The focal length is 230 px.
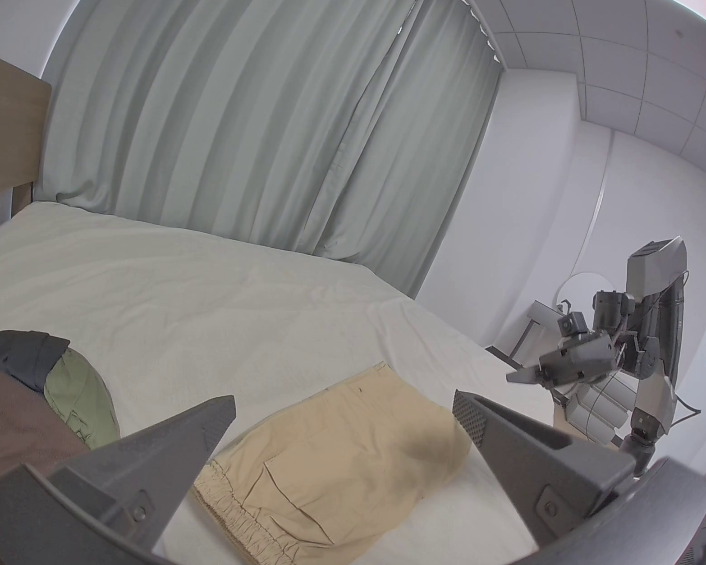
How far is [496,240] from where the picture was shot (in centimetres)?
196.1

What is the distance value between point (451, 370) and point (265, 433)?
63.9 centimetres

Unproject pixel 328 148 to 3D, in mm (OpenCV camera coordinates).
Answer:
(-132, -754, 1203)

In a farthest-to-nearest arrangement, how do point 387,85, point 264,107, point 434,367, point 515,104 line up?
point 515,104 > point 387,85 > point 264,107 > point 434,367

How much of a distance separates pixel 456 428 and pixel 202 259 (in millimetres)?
891

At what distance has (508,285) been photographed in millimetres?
1941

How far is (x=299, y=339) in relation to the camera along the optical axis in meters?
0.547

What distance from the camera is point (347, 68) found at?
991mm

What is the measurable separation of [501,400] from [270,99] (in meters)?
1.521

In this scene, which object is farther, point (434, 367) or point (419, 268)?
point (419, 268)

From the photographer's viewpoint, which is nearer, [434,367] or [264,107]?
[434,367]

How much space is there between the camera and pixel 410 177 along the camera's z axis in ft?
5.275

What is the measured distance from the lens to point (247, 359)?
408mm

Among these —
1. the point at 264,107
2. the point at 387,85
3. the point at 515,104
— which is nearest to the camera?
the point at 264,107

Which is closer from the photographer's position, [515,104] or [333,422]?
[333,422]

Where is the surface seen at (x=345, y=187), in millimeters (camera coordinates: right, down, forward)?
(-46, -597, 1414)

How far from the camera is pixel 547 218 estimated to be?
1816mm

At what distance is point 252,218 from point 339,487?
1179 millimetres

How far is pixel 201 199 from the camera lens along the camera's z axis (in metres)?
0.938

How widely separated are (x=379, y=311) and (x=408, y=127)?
126.5 centimetres

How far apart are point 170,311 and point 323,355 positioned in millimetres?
356

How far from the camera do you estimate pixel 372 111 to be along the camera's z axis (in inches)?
45.64

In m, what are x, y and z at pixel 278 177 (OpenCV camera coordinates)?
(-0.383, -0.546, 1.115)
